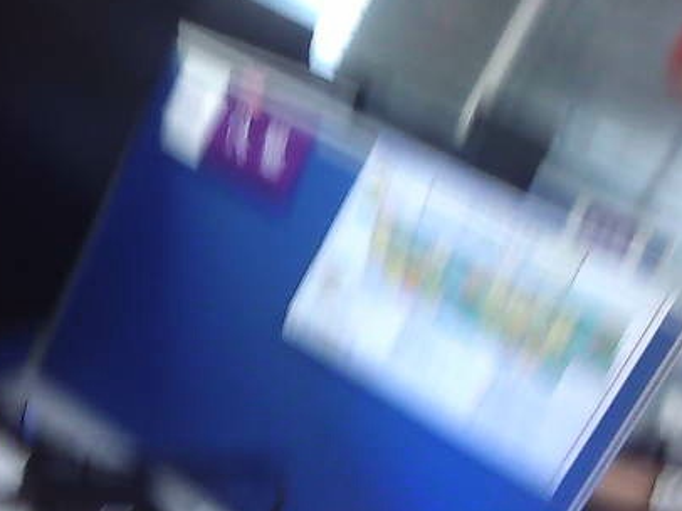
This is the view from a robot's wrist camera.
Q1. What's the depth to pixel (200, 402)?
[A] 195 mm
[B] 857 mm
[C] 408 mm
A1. B

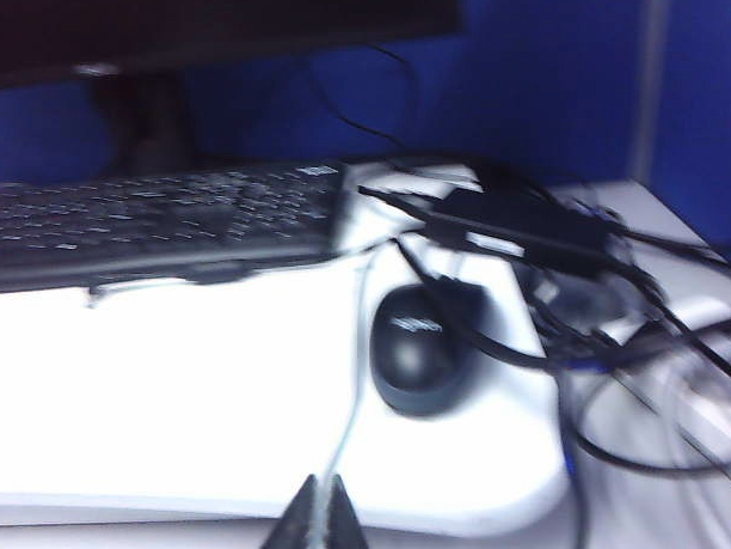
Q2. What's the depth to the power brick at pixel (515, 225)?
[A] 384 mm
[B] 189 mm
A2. A

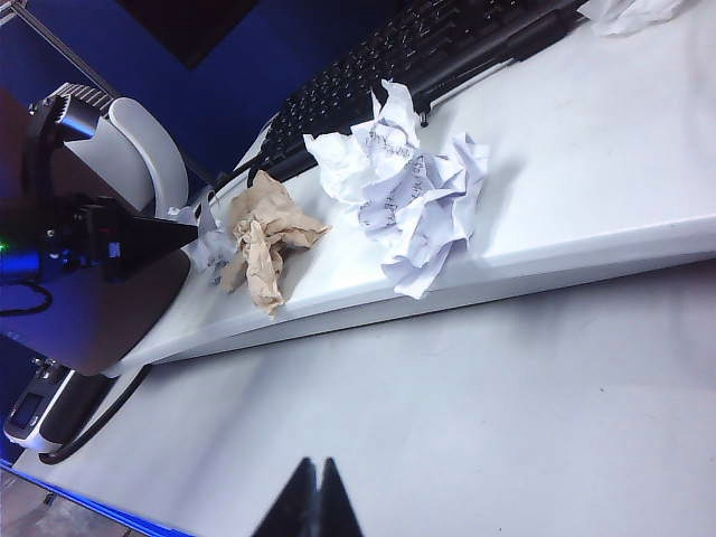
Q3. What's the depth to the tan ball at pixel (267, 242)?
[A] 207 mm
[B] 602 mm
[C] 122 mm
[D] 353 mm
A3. D

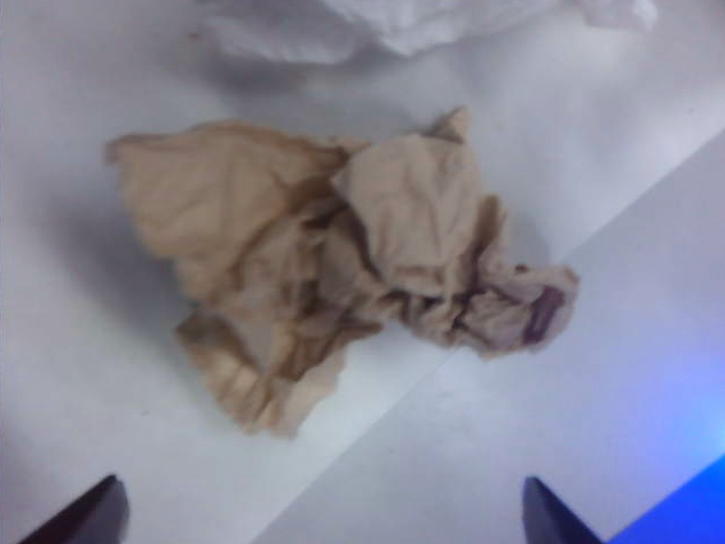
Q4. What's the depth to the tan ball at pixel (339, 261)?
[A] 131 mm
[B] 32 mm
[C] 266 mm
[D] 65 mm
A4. A

